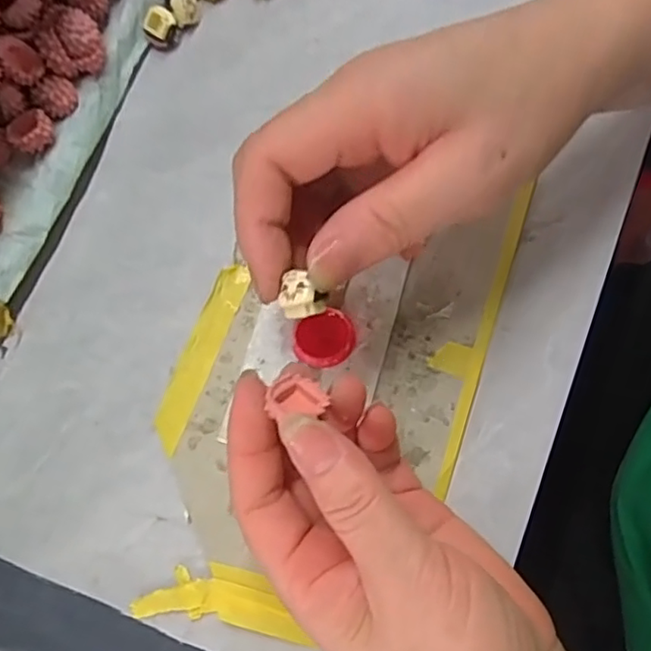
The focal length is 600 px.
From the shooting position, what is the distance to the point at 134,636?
0.746ft

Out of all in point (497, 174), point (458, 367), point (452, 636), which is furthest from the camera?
point (458, 367)

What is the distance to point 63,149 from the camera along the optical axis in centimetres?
30.8

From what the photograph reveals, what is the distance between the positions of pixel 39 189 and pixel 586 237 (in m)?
0.252

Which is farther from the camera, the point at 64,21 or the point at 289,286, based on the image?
the point at 64,21

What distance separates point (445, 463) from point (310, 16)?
246 millimetres

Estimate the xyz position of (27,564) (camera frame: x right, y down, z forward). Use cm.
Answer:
(-12.4, 10.1, 24.5)

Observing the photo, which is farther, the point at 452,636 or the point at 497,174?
the point at 497,174

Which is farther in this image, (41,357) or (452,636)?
(41,357)

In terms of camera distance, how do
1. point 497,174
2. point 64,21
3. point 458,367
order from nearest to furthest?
point 497,174 → point 458,367 → point 64,21

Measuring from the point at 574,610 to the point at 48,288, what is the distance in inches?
14.28

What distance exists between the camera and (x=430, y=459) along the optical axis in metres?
0.243

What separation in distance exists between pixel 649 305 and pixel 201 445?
0.353 m

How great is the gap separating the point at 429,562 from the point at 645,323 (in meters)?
0.344

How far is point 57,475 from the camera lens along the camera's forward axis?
259 millimetres

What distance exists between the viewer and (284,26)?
0.343 metres

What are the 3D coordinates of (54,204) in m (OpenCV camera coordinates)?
(-0.125, -0.053, 0.300)

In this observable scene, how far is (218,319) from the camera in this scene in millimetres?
276

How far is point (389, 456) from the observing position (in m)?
0.219

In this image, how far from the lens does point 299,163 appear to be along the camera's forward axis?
7.85 inches

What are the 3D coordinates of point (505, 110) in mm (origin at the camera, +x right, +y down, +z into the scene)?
(56, -64, 195)

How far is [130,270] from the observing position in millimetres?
295

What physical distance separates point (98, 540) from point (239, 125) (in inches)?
8.07
